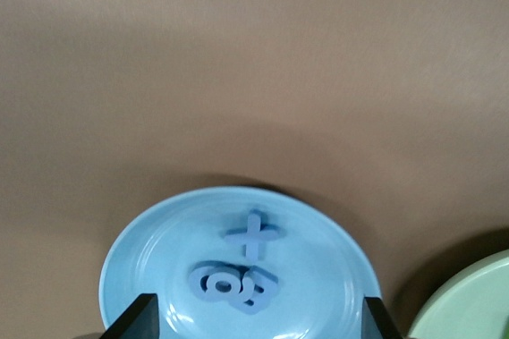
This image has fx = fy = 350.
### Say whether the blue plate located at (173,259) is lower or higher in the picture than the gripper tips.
The blue plate located at (173,259) is higher in the picture.

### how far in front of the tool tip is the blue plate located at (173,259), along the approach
3.4 in from the fingertips.

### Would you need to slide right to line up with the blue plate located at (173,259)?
No.

